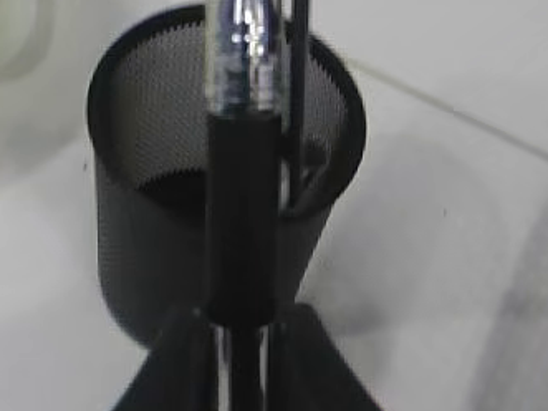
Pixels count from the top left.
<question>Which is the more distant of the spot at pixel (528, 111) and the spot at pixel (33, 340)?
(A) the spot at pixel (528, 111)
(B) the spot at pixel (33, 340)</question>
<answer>(A) the spot at pixel (528, 111)</answer>
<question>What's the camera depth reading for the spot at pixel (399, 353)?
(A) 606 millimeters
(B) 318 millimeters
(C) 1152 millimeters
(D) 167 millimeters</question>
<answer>(B) 318 millimeters</answer>
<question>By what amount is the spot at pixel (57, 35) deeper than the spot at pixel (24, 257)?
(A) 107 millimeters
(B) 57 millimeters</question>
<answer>(B) 57 millimeters</answer>
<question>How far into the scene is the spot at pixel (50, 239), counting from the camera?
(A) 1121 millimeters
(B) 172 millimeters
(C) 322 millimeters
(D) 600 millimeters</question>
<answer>(C) 322 millimeters</answer>
